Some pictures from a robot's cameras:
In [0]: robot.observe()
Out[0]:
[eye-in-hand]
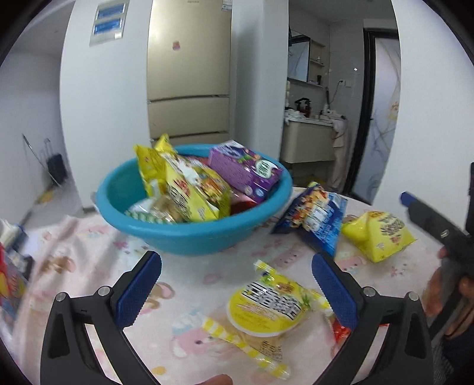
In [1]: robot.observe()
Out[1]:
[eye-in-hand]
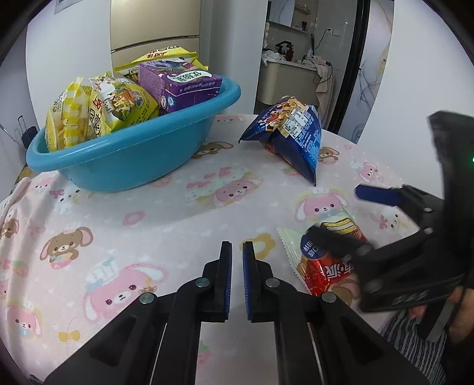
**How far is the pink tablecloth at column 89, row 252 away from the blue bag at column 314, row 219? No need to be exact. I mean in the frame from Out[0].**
0.35 m

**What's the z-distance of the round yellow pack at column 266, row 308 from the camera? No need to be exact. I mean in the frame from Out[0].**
0.13 m

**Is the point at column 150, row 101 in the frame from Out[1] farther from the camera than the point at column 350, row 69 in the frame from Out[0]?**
Nope

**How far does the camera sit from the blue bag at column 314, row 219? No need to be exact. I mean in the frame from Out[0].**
0.24 m

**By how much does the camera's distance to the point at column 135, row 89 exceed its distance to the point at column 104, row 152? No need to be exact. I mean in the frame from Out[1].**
0.04 m

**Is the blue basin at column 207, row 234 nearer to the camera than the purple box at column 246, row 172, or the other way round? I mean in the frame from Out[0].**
The blue basin

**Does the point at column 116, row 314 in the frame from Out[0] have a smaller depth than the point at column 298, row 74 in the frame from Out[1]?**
Yep

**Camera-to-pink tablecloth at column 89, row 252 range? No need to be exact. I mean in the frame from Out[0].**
0.21 m

